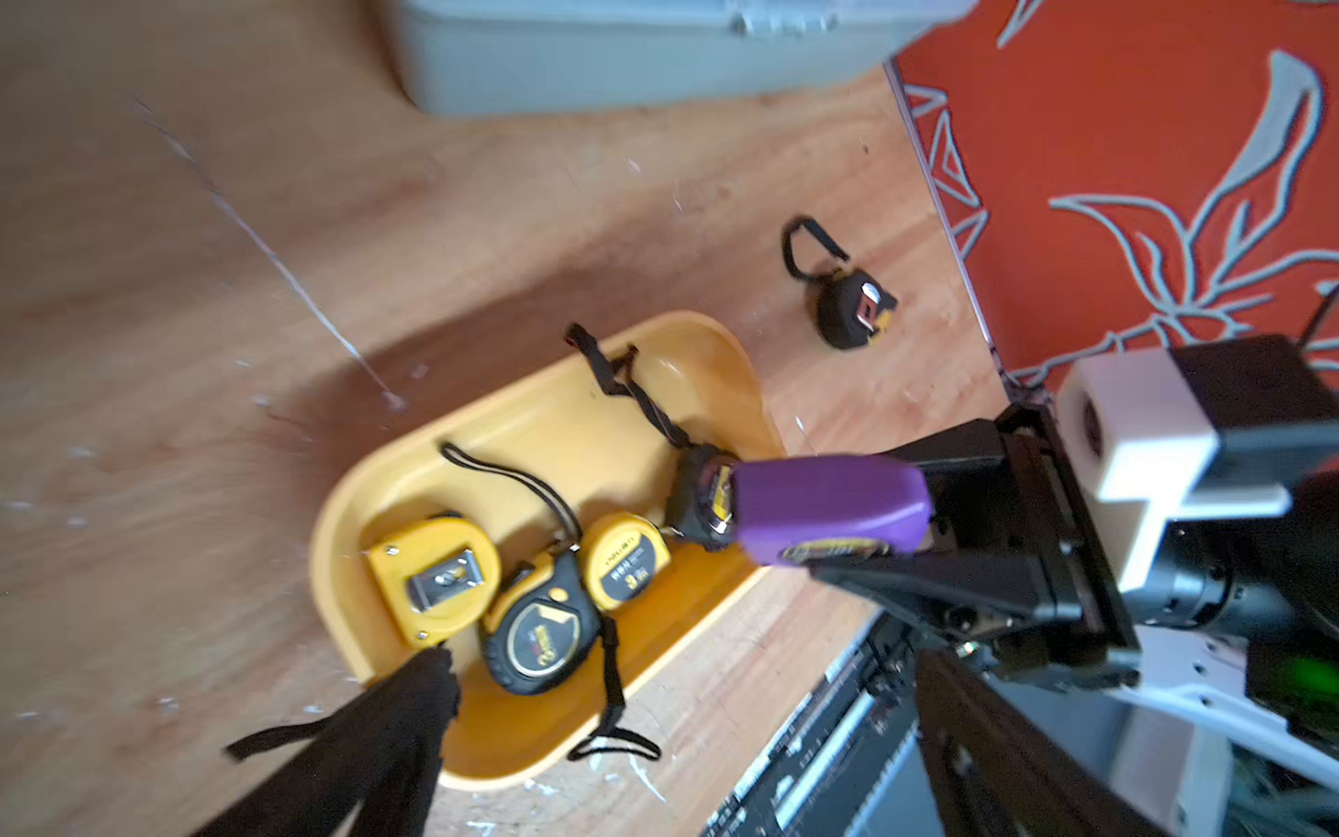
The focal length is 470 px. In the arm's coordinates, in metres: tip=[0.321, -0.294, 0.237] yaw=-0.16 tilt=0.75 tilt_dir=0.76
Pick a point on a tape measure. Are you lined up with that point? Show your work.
Tape measure: at (434, 565)
Spot straight below the gripper: (499, 532)
Error right in the image ~ -0.036 m
Error up in the image ~ -0.010 m
Image right, in the arm's axes = (cos(yaw), sin(yaw)) = (cos(-0.16), sin(-0.16)) = (0.987, -0.159)
Image up, in the arm's axes = (-sin(yaw), cos(yaw)) = (0.159, 0.987)
Move = error right * image right + error up * image up = -0.036 * (0.987, -0.159) + (-0.010) * (0.159, 0.987) = (-0.037, -0.004) m
Goal = tip + move = (0.321, -0.294) + (-0.037, -0.004) = (0.284, -0.298) m
Distance to move = sqrt((-0.037)**2 + (-0.004)**2) = 0.037 m
Lined up (within 0.02 m)? 0.037 >= 0.02, so no
